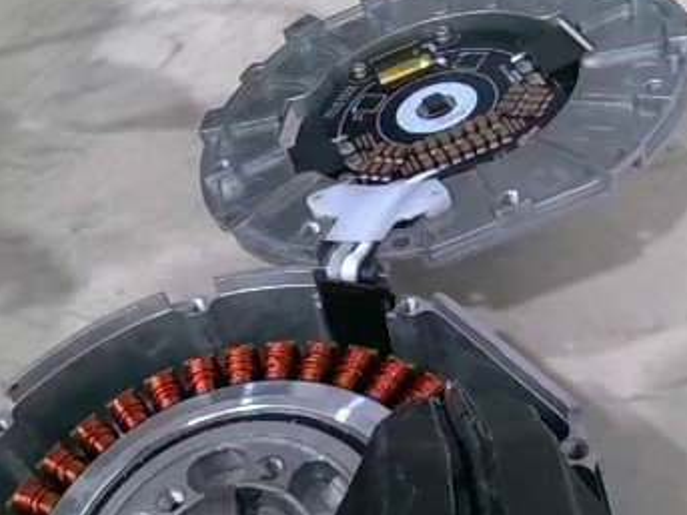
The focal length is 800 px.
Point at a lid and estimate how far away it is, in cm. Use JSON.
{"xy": [485, 97], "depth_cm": 14.9}
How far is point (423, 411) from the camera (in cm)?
9.3
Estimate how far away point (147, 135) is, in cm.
21.3
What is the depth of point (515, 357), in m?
0.11
